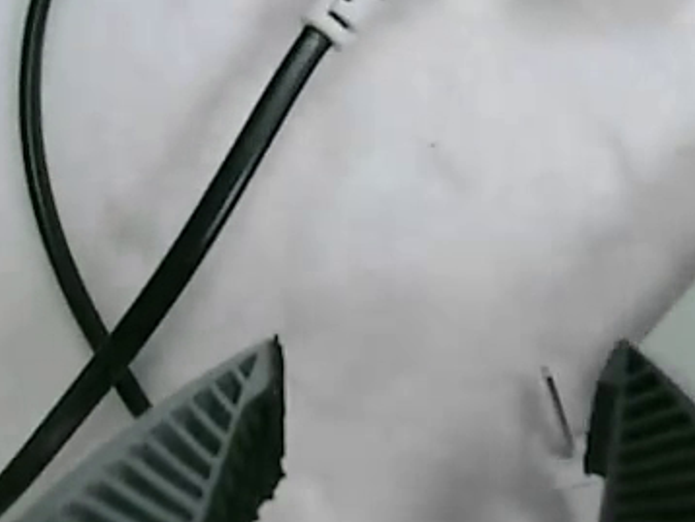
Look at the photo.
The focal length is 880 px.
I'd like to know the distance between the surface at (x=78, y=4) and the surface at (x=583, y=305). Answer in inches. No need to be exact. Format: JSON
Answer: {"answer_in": 4}
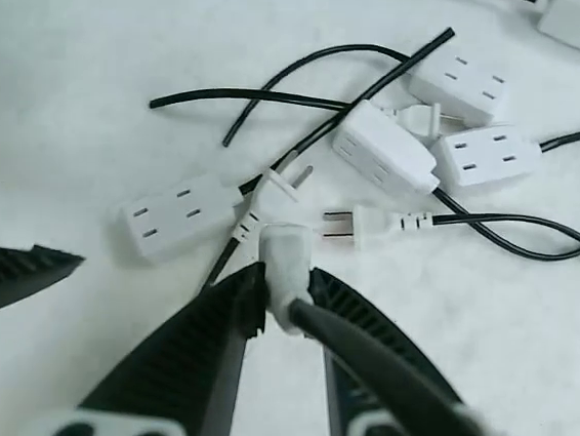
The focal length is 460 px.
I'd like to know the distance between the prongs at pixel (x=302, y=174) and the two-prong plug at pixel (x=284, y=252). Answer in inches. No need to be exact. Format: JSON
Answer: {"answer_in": 5}
